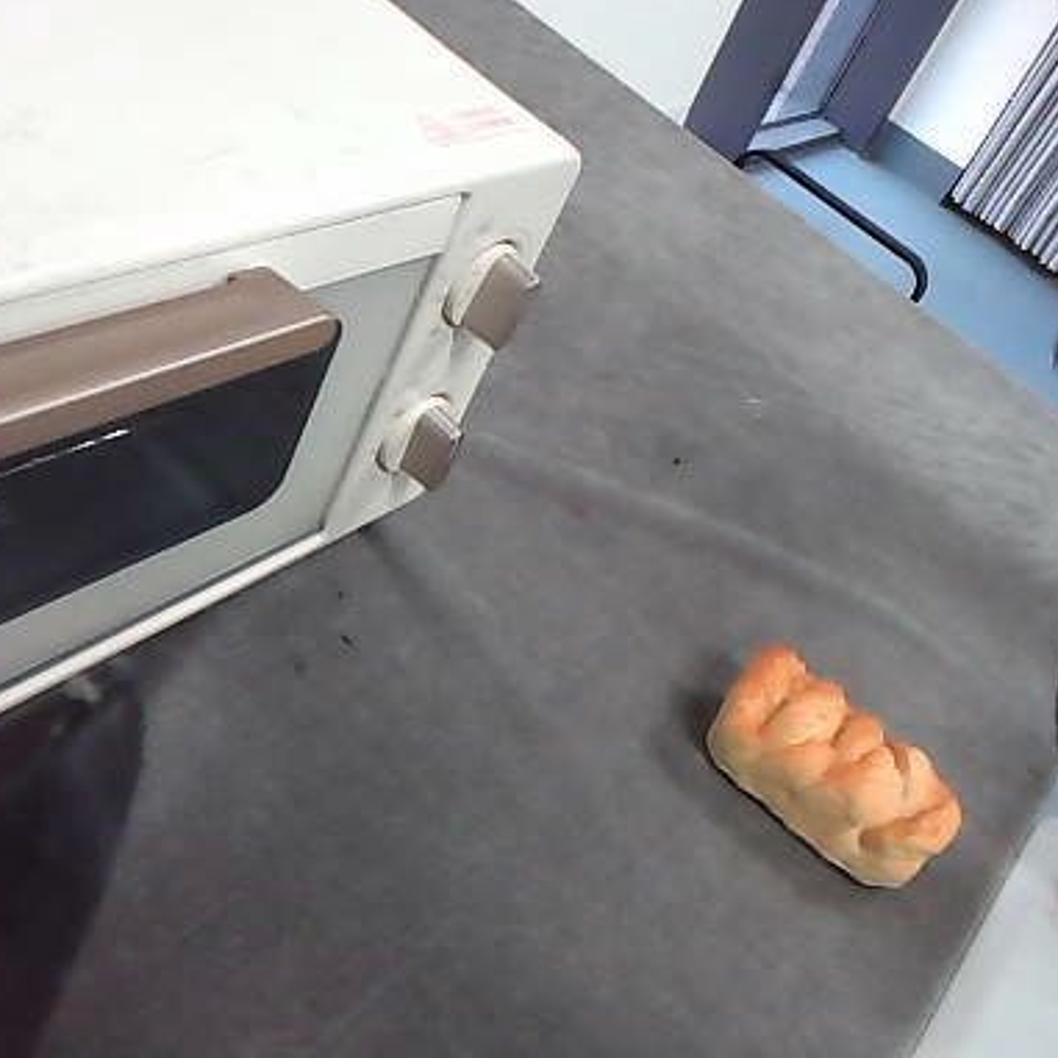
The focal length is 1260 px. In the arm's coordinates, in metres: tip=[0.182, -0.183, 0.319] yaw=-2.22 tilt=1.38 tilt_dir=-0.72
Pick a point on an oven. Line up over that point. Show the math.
Oven: pixel (56, 198)
Going straight down, the gripper lands: below the image
Offset right in the image: about -0.111 m
Offset up in the image: about 0.189 m
Image right, in the arm's axes = (cos(yaw), sin(yaw)) = (cos(-2.22), sin(-2.22)) = (-0.605, -0.797)
Image up, in the arm's axes = (-sin(yaw), cos(yaw)) = (0.797, -0.605)
Move = offset right * image right + offset up * image up = -0.111 * (-0.605, -0.797) + 0.189 * (0.797, -0.605) = (0.218, -0.026) m
Target = tip + move = (0.182, -0.183) + (0.218, -0.026) = (0.400, -0.209) m
Length of the move = sqrt(0.218^2 + (-0.026)^2) = 0.220 m
Lined up to begin with (within 0.02 m)? 0.220 >= 0.02, so no
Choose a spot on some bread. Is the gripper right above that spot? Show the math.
Bread: pixel (834, 767)
Going straight down, the gripper lands: below the image
Offset right in the image: about 0.194 m
Offset up in the image: about 0.262 m
Image right, in the arm's axes = (cos(yaw), sin(yaw)) = (cos(-2.22), sin(-2.22)) = (-0.605, -0.797)
Image up, in the arm's axes = (-sin(yaw), cos(yaw)) = (0.797, -0.605)
Move = offset right * image right + offset up * image up = 0.194 * (-0.605, -0.797) + 0.262 * (0.797, -0.605) = (0.091, -0.313) m
Target = tip + move = (0.182, -0.183) + (0.091, -0.313) = (0.273, -0.496) m
Length of the move = sqrt(0.091^2 + (-0.313)^2) = 0.326 m
Lined up (within 0.02 m)? 0.326 >= 0.02, so no
